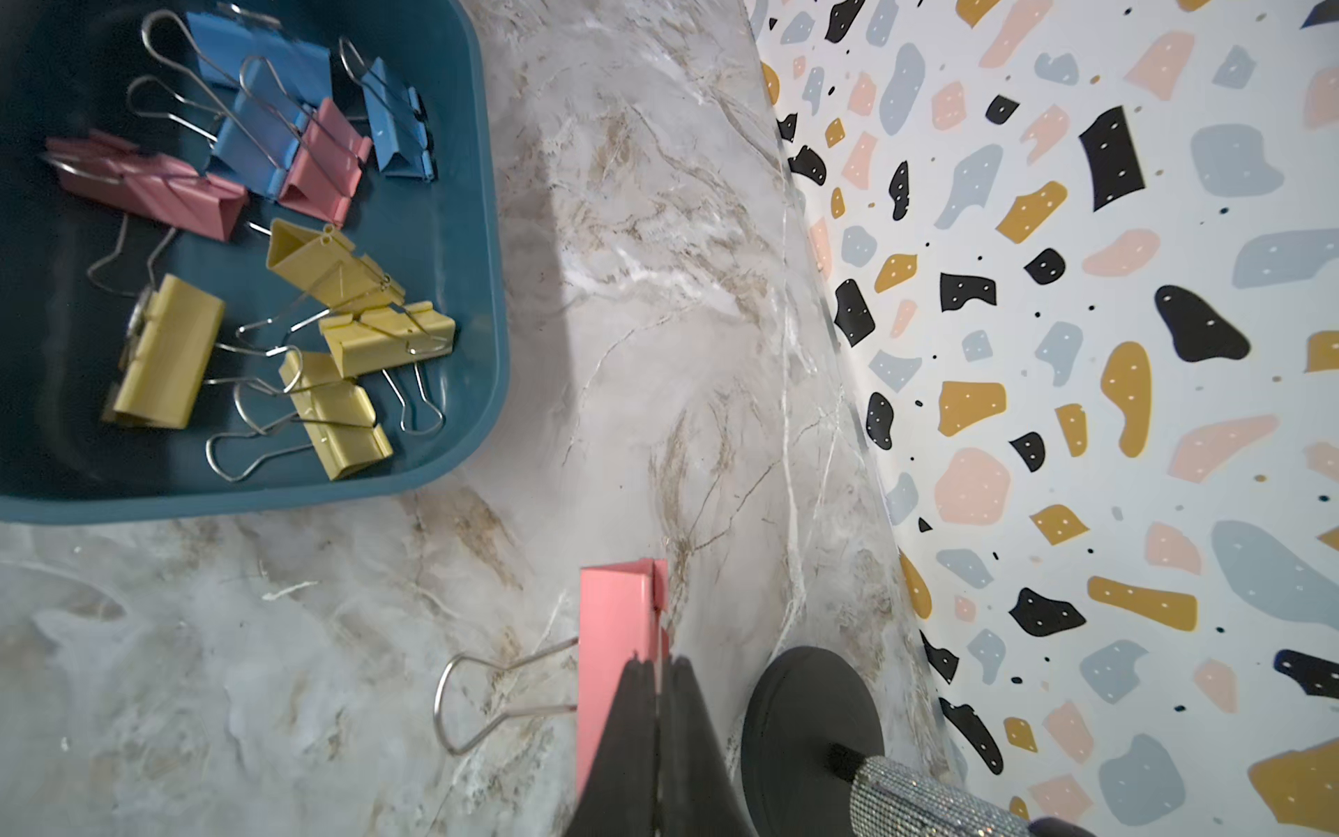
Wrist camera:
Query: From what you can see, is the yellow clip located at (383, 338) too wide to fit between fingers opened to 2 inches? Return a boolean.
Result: False
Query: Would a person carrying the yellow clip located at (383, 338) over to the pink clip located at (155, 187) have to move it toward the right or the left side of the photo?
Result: Left.
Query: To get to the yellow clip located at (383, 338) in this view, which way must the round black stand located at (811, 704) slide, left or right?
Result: Left.
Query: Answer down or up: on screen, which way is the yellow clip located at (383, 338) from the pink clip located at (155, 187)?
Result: Down.
